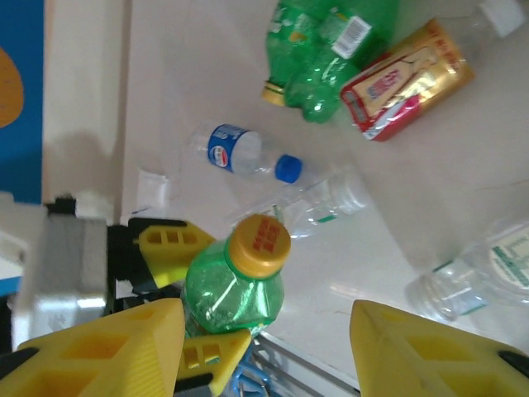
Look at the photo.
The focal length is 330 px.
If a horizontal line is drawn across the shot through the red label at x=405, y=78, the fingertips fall below it.
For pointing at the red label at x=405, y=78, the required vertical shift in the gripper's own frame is up.
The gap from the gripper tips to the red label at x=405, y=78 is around 22.8 centimetres.
